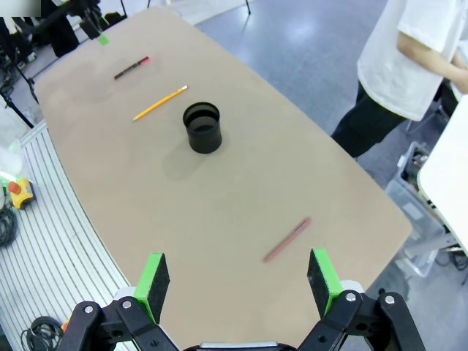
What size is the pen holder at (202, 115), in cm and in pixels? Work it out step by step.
Physical size ~ 11.9 cm
Opposite edges: (200, 102), (203, 152)
Size in the image = sqrt((203 - 200)**2 + (152 - 102)**2) = 50 px
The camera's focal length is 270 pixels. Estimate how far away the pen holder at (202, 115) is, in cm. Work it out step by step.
Depth = focal length * physical size / size in the image = 270 * 11.9 / 50 = 64.3 cm
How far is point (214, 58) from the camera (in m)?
0.763
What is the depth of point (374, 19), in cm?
231.7
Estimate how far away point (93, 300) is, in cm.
63.2
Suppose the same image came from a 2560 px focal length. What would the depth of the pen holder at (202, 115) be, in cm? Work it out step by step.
Depth = focal length * physical size / size in the image = 2560 * 11.9 / 50 = 609.3 cm
